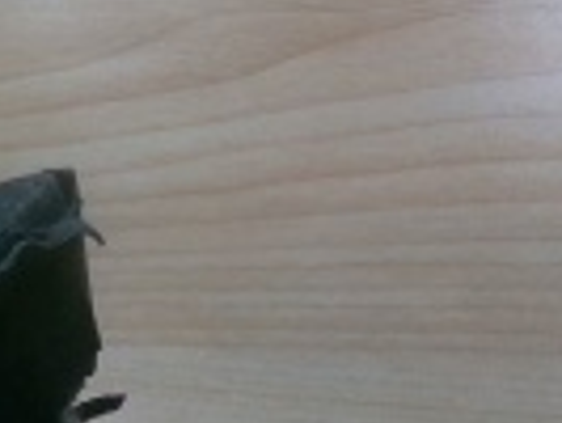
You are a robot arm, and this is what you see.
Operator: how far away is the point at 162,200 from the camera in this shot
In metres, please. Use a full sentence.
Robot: The point at 162,200 appears at a camera distance of 0.174 m.
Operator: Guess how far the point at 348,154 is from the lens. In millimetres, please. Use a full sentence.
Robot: Measured from the camera, the point at 348,154 is 172 mm away.
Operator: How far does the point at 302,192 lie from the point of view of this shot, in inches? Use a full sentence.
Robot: The point at 302,192 has a depth from the camera of 6.6 in.
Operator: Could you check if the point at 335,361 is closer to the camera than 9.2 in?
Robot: Yes.
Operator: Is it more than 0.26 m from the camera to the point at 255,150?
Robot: No.
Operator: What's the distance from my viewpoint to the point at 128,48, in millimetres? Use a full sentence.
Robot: The depth of the point at 128,48 is 207 mm.
